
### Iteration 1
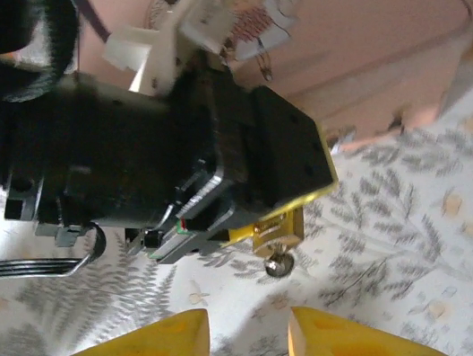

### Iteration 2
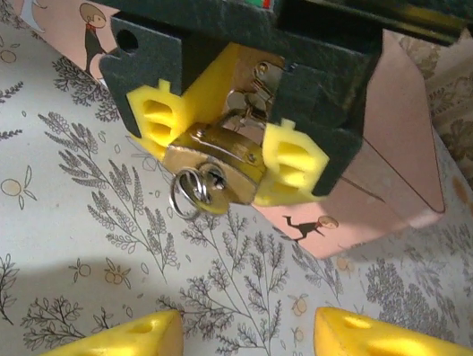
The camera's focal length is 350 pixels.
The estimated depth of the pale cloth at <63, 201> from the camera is 7 inches.
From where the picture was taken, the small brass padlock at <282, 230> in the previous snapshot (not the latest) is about 7 inches away.
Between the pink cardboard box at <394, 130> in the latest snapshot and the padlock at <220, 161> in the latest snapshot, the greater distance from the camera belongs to the pink cardboard box.
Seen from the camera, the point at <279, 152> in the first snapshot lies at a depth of 6 inches.
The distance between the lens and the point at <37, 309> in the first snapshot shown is 12 inches.
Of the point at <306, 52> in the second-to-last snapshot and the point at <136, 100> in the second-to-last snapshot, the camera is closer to the point at <136, 100> in the second-to-last snapshot.
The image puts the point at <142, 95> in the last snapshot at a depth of 4 inches.
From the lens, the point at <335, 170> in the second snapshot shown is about 4 inches away.
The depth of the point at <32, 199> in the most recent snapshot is 7 inches.
